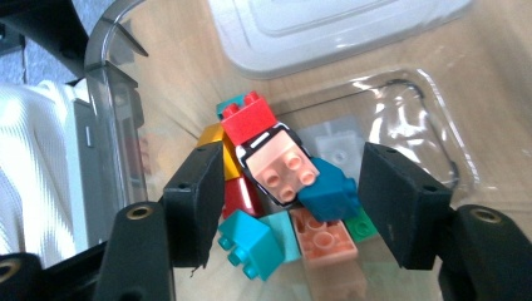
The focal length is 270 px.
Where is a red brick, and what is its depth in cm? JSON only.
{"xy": [249, 118], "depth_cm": 17.2}
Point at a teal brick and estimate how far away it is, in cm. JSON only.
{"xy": [247, 241], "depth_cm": 15.5}
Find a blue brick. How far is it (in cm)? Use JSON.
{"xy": [326, 191], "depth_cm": 16.5}
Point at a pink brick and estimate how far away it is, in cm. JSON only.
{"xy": [280, 168], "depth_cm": 16.3}
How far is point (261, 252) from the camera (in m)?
0.157
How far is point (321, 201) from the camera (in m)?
0.169
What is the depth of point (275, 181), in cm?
16.2
